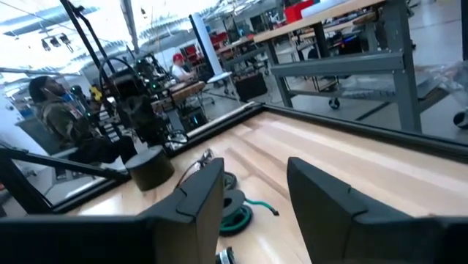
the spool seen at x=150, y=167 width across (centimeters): 9.9
